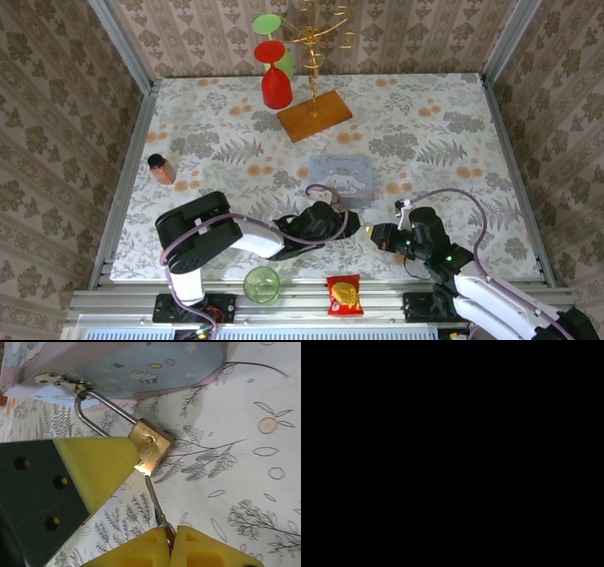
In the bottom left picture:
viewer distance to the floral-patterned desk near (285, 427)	10 cm.
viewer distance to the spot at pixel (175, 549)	7 cm.
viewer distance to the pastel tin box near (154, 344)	10 cm.
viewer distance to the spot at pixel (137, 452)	14 cm.
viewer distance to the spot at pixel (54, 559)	27 cm.
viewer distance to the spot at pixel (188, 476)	14 cm.
